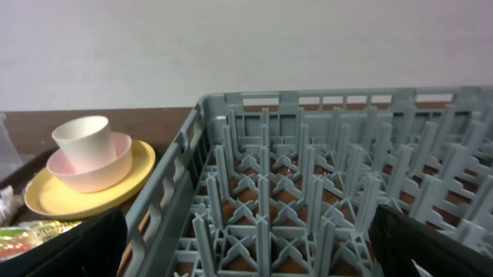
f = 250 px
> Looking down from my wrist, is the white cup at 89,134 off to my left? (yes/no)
yes
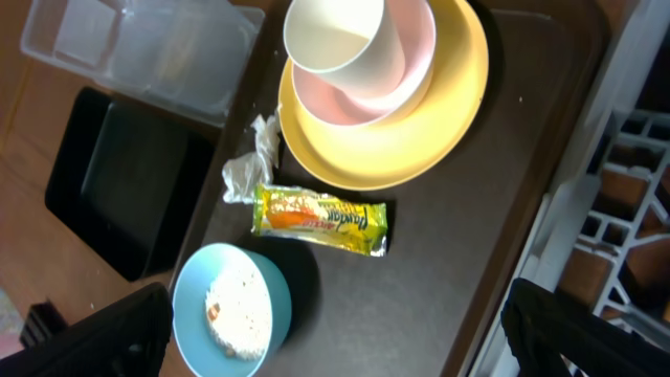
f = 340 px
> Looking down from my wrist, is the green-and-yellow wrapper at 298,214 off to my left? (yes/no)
yes
